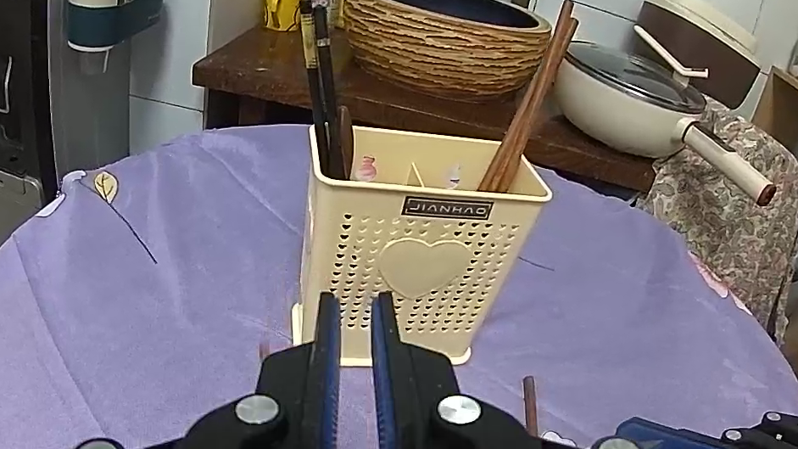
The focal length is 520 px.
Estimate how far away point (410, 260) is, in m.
0.307
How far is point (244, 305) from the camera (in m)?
0.387
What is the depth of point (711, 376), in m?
0.359
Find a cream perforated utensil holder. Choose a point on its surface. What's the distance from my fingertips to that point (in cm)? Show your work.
Where the fingertips would meet: at (351, 309), depth ~ 13.1 cm
Cream perforated utensil holder: at (397, 227), depth ~ 29.3 cm
Ahead = object depth - fingertip depth = 29.3 - 13.1 = 16.2 cm
Right of the fingertips ~ 2.6 cm
Down from the fingertips ~ -0.5 cm
Total distance = sqrt(ahead**2 + right**2 + down**2) = sqrt(16.2**2 + 2.6**2 + (-0.5)**2) = 16.4 cm
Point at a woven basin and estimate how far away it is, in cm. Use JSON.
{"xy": [439, 39], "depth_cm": 76.9}
